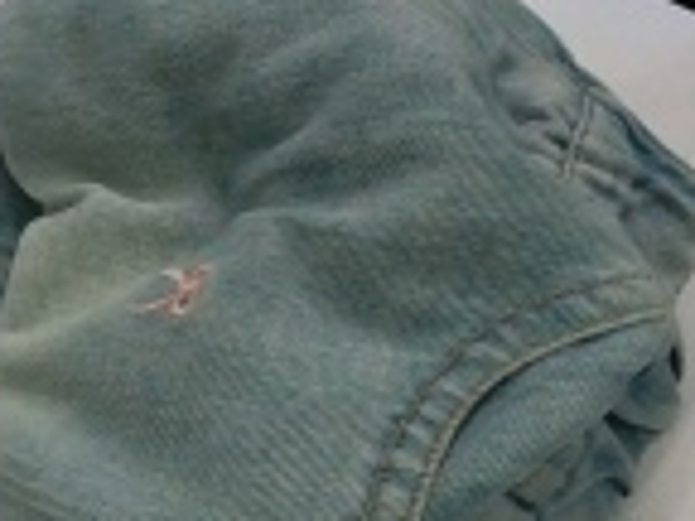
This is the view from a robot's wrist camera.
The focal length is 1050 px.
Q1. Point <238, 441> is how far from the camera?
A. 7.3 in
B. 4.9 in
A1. A

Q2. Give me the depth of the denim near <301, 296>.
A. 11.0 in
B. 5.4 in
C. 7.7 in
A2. C

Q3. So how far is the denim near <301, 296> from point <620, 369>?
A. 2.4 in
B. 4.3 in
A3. A

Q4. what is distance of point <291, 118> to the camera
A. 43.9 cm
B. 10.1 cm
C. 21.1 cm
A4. C

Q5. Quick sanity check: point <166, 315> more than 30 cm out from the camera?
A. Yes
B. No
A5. B

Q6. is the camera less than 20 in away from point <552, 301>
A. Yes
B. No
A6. A

